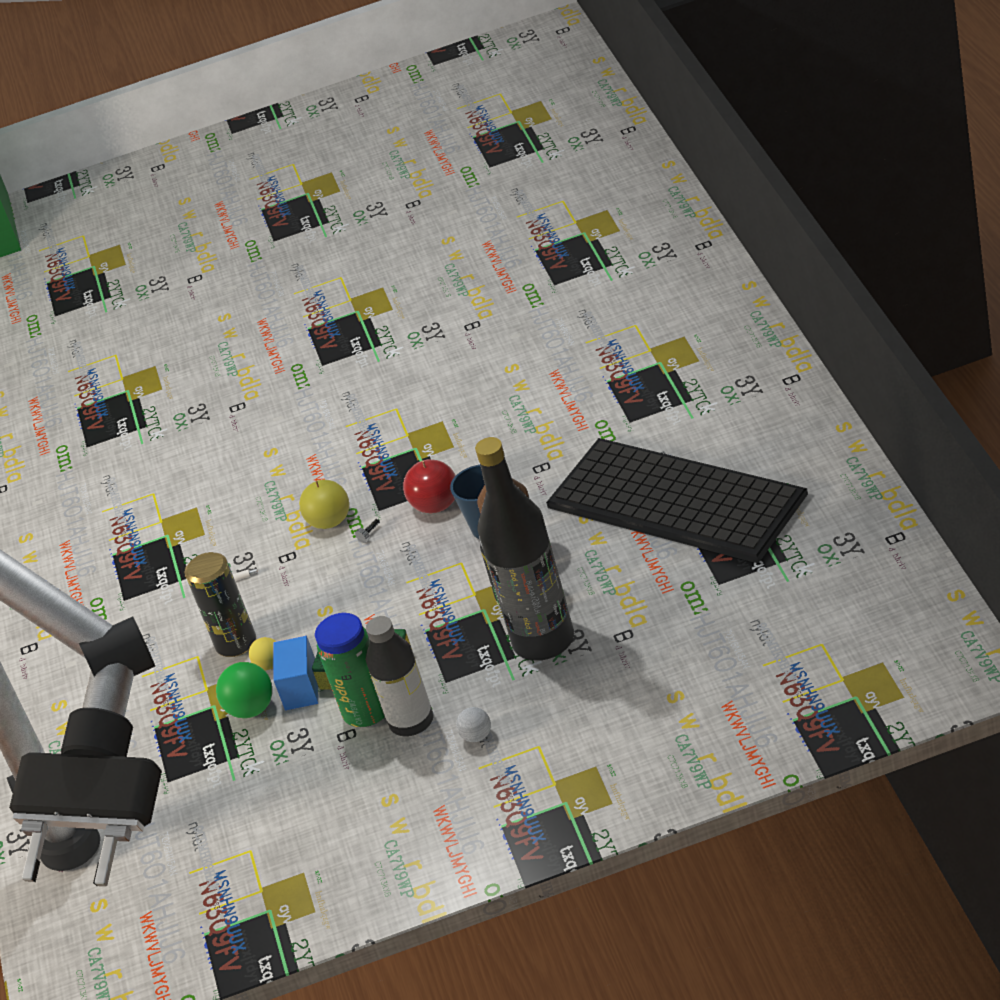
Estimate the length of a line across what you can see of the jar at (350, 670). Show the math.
Actual size ≈ 4.8 cm
Endpoints: (328, 678), (366, 665)
Size in the image = sqrt((366 - 328)^2 + (678 - 665)^2) = 40 px
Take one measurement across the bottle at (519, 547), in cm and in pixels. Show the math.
Actual size ≈ 7.4 cm
Endpoints: (486, 557), (548, 539)
Size in the image = sqrt((548 - 486)^2 + (557 - 539)^2) = 65 px
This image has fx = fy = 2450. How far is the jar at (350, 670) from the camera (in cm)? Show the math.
Depth = focal length * actual size / size in the image = 2450 * 4.8 / 40 = 294.0 cm
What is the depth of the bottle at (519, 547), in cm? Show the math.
Depth = focal length * actual size / size in the image = 2450 * 7.4 / 65 = 278.9 cm
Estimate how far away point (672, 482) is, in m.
3.04
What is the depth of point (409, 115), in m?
3.86
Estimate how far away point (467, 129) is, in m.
3.79
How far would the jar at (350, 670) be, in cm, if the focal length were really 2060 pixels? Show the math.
Depth = focal length * actual size / size in the image = 2060 * 4.8 / 40 = 247.2 cm
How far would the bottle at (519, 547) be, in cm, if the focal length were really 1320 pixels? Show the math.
Depth = focal length * actual size / size in the image = 1320 * 7.4 / 65 = 150.3 cm
